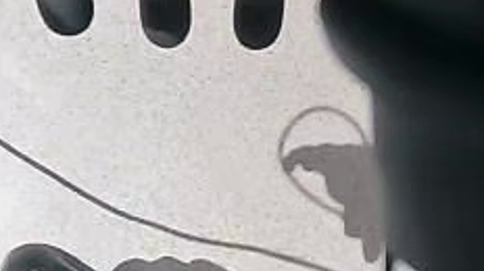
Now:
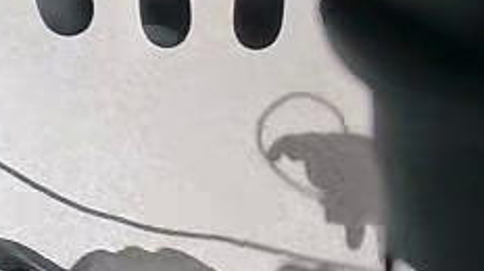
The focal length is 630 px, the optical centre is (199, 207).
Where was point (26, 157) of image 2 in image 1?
[68, 166]
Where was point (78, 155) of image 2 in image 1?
[118, 165]
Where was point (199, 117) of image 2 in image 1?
[237, 129]
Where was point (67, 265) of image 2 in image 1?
out of view
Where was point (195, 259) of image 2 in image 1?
out of view
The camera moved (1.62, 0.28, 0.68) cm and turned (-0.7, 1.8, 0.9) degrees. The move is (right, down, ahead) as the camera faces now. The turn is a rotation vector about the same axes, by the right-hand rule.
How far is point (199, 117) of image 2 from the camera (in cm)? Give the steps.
In image 1: (237, 129)
Lens distortion: small
With the camera's turn undone = (237, 129) rotated by (0.7, -1.8, -0.9) degrees = (216, 121)
Disparity in x = 216 - 199 = 17 px
Pixels from centre = 216 - 199 = 17 px
Depth = (focal length * move right - pixels from centre * move ahead) / disparity = (630 * 1.62 - 17 * 0.68) / 17 = (1020.6 - 11.56) / 17 = 1009.04 / 17 = 59.4 cm
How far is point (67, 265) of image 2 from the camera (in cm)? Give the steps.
In image 1: out of view, so can't triangulate
Depth: about 54.5 cm
